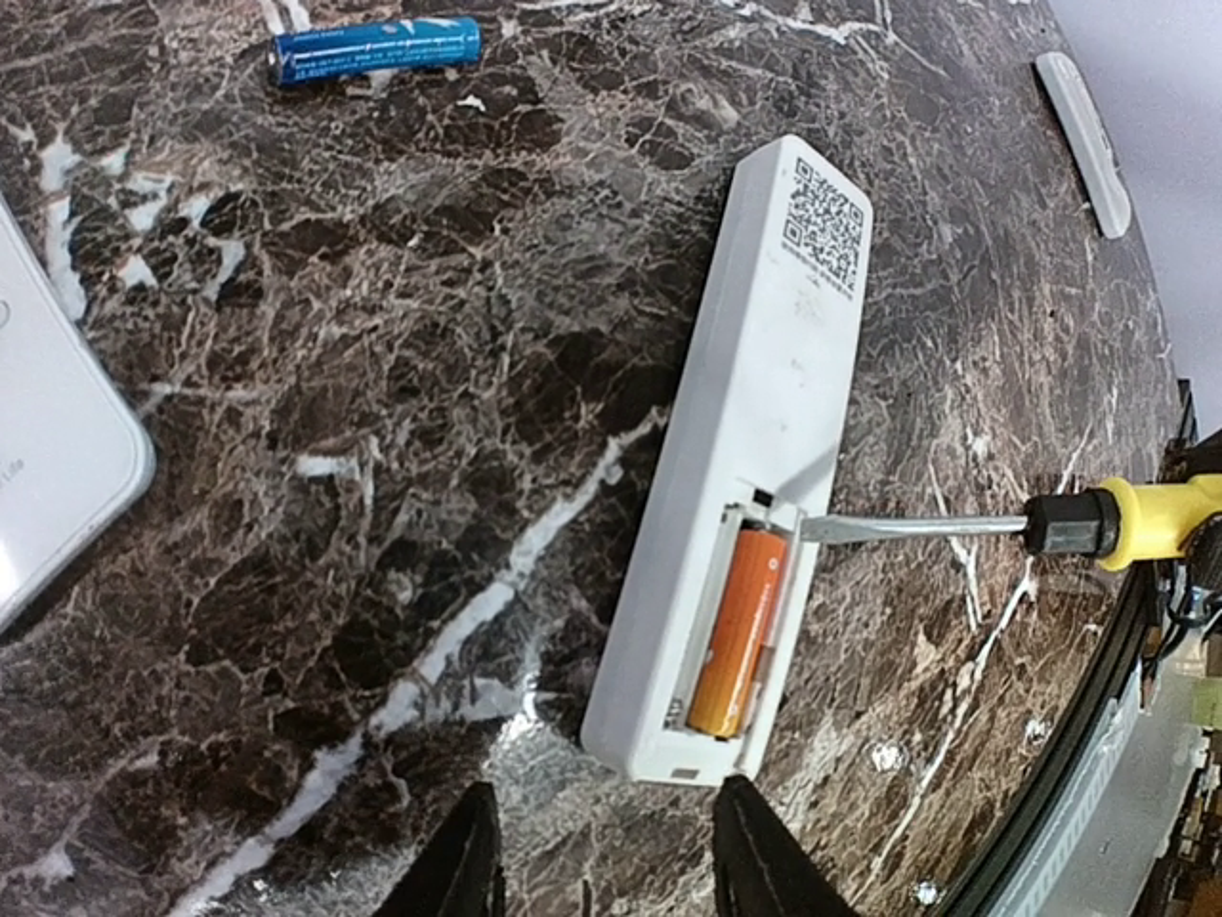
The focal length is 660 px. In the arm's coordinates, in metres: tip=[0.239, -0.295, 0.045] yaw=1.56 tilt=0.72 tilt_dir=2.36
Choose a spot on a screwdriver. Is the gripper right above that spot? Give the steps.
Screwdriver: pixel (1117, 524)
Going straight down, the gripper lands at: (520, 744)
Error right in the picture: about 0.090 m
Error up in the picture: about 0.040 m
Picture right, in the arm's axes = (cos(yaw), sin(yaw)) = (cos(1.56), sin(1.56)) = (0.011, 1.000)
Picture up, in the arm's axes = (-sin(yaw), cos(yaw)) = (-1.000, 0.011)
Move = error right * picture right + error up * picture up = 0.090 * (0.011, 1.000) + 0.040 * (-1.000, 0.011) = (-0.039, 0.090) m
New position = tip + move = (0.239, -0.295) + (-0.039, 0.090) = (0.200, -0.205) m
Distance to move = sqrt((-0.039)^2 + 0.090^2) = 0.098 m
Lined up (within 0.02 m)? 0.098 >= 0.02, so no
